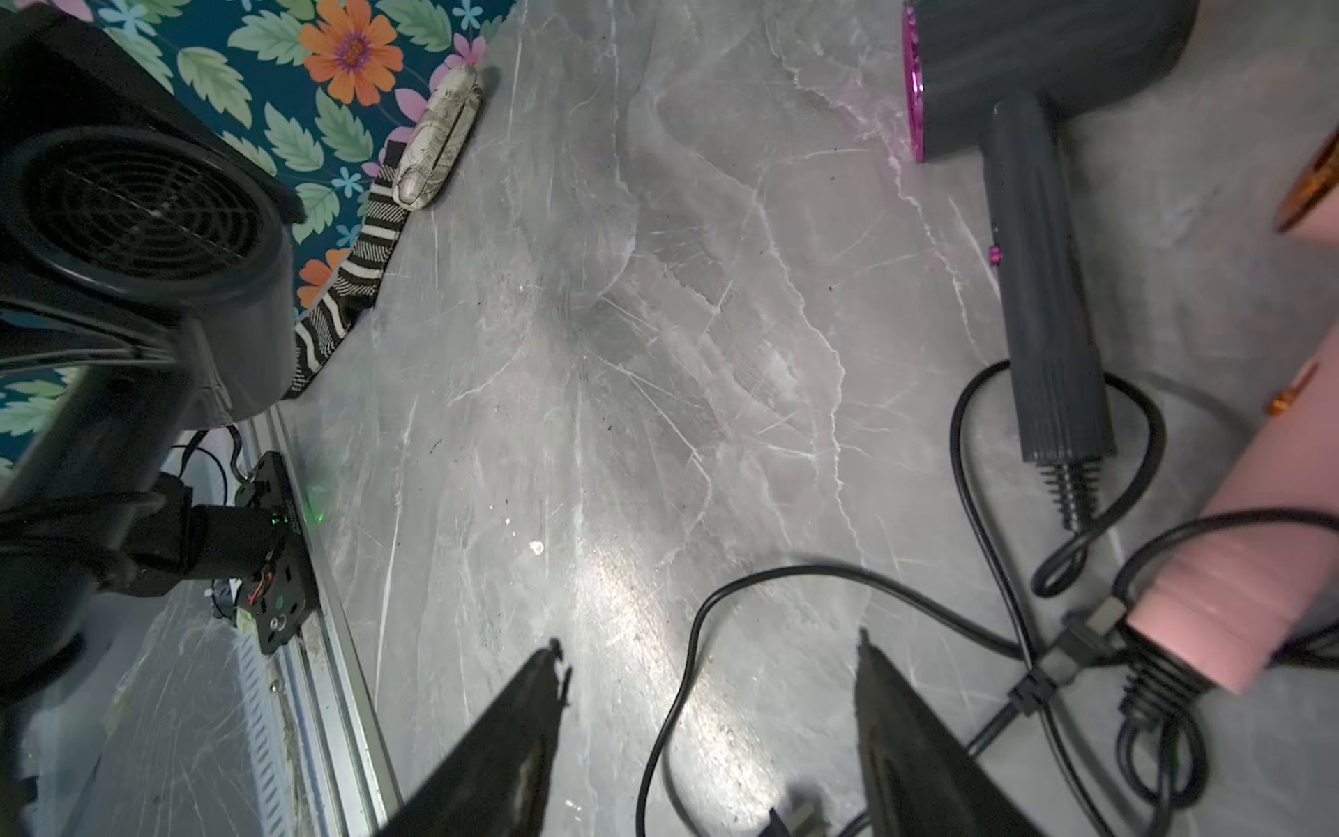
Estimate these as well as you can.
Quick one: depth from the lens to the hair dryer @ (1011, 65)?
21.1 centimeters
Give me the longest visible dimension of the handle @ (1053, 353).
15.9 centimeters
